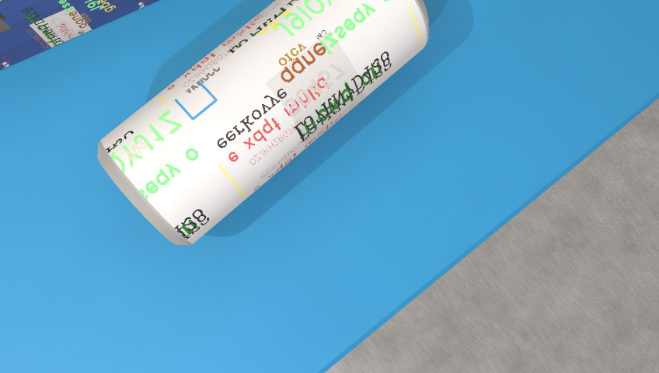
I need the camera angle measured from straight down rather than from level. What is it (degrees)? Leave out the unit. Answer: 13
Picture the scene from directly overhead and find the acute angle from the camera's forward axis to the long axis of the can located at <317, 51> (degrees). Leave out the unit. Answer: 50
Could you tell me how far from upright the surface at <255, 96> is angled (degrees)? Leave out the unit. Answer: 73
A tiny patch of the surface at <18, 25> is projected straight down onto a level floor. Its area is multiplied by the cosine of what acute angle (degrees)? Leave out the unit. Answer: 90
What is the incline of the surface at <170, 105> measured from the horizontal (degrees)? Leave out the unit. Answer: 26
